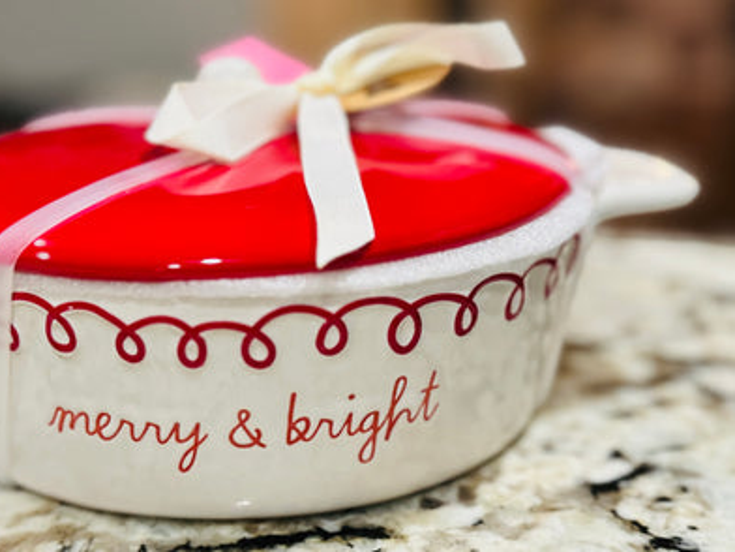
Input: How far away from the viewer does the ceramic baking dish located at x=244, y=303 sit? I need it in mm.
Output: 354
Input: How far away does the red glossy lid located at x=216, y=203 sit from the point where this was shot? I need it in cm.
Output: 36.6
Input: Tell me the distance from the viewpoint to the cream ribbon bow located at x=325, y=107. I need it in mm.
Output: 407
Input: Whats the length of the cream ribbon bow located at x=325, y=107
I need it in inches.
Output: 3.8
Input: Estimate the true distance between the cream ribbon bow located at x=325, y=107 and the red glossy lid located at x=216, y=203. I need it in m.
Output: 0.056
